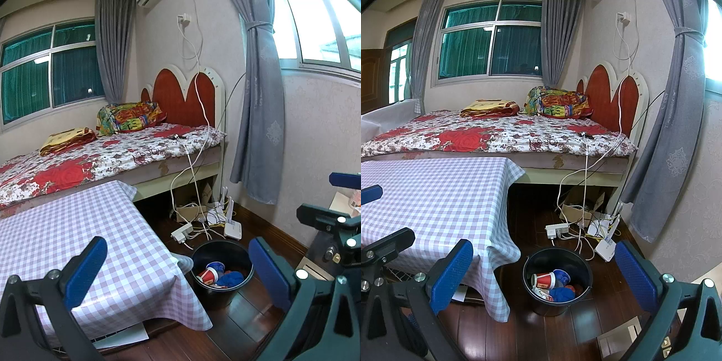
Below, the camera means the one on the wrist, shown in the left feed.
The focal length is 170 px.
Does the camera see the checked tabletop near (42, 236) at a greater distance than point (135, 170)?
nope

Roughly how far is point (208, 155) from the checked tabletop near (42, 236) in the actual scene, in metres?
approximately 0.957 metres

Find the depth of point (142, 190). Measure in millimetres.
approximately 876 millimetres

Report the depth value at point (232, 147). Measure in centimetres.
approximately 107.0 centimetres

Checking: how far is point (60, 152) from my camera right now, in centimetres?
approximately 102.9 centimetres

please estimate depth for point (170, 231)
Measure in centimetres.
approximately 103.3 centimetres

